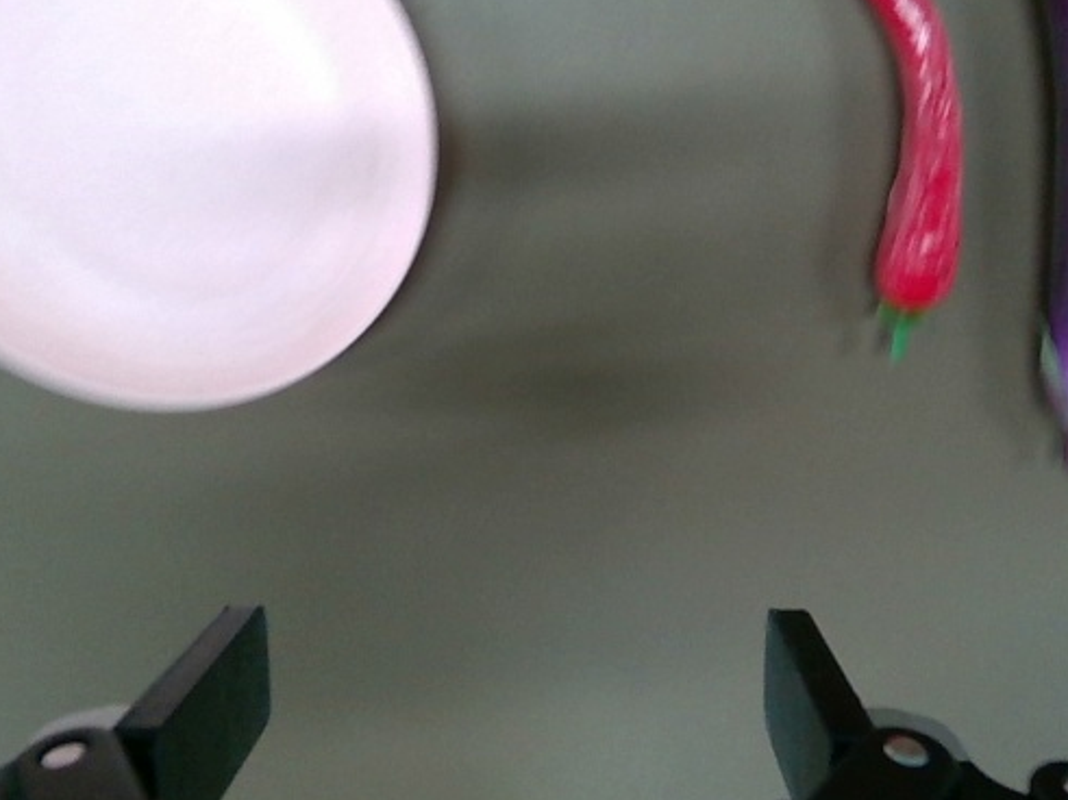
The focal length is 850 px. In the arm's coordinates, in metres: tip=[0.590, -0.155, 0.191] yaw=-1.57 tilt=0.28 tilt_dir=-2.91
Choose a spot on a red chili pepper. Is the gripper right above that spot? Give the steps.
Red chili pepper: at (921, 240)
Going straight down, the gripper lands at: (514, 301)
Gap right in the image ≈ 0.153 m
Gap up in the image ≈ 0.026 m
Image right, in the arm's axes = (cos(yaw), sin(yaw)) = (cos(-1.57), sin(-1.57)) = (0.001, -1.000)
Image up, in the arm's axes = (-sin(yaw), cos(yaw)) = (1.000, 0.001)
Move = gap right * image right + gap up * image up = 0.153 * (0.001, -1.000) + 0.026 * (1.000, 0.001) = (0.026, -0.153) m
New position = tip + move = (0.590, -0.155) + (0.026, -0.153) = (0.616, -0.308) m
Length of the move = sqrt(0.026^2 + (-0.153)^2) = 0.155 m
Lined up (within 0.02 m)? 0.155 >= 0.02, so no
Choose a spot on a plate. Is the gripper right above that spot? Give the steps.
Plate: at (153, 109)
Going straight down, the gripper lands at: (514, 301)
Gap right in the image ≈ -0.124 m
Gap up in the image ≈ 0.080 m
Image right, in the arm's axes = (cos(yaw), sin(yaw)) = (cos(-1.57), sin(-1.57)) = (0.001, -1.000)
Image up, in the arm's axes = (-sin(yaw), cos(yaw)) = (1.000, 0.001)
Move = gap right * image right + gap up * image up = -0.124 * (0.001, -1.000) + 0.080 * (1.000, 0.001) = (0.080, 0.124) m
New position = tip + move = (0.590, -0.155) + (0.080, 0.124) = (0.670, -0.031) m
Length of the move = sqrt(0.080^2 + 0.124^2) = 0.148 m
Lined up (within 0.02 m)? 0.148 >= 0.02, so no
